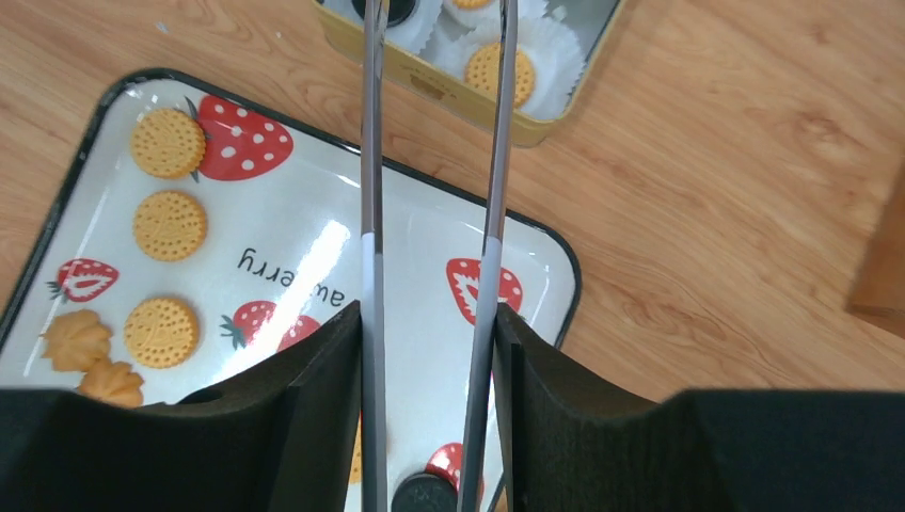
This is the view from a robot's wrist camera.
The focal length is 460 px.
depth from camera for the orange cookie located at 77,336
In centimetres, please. 31.1
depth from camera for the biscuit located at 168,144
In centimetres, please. 31.1
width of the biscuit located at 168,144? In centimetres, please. 5.0
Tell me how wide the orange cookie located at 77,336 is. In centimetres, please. 4.2
